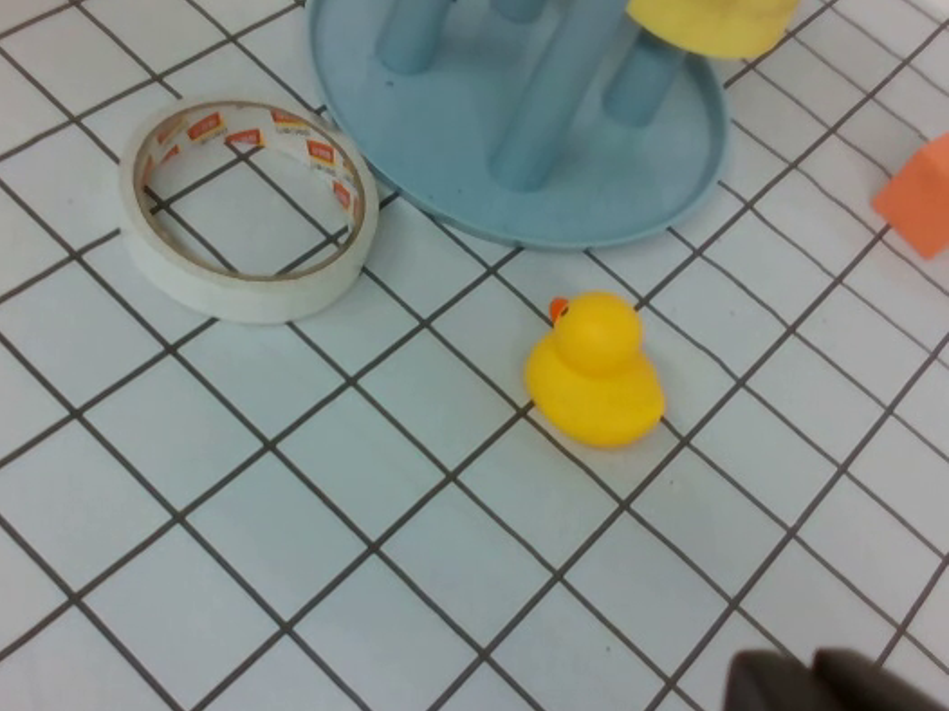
> The rubber duck near (594, 383) and the orange block: which of them is farther from the lens? Tell me briefly.
The orange block.
> Tell me how wide the tape roll is. Tell me briefly.
Somewhere near 8.9 cm.
> Between the rubber duck near (594, 383) and the tape roll near (230, 296), how far is it? Tell me briefly.
About 12.6 cm apart.
> How broad is the rubber duck near (594, 383)? Tell me briefly.
Probably around 4.0 cm.
